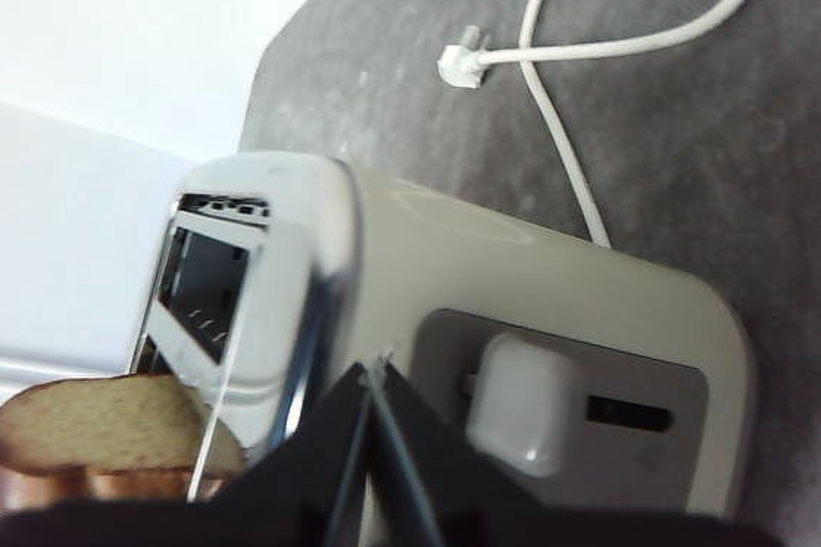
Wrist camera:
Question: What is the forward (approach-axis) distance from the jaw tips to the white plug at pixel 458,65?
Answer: 36.1 cm.

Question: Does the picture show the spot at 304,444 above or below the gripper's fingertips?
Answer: Below.

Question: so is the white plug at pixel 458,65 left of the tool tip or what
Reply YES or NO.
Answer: NO.

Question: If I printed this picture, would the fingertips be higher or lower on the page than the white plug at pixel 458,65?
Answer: Lower.

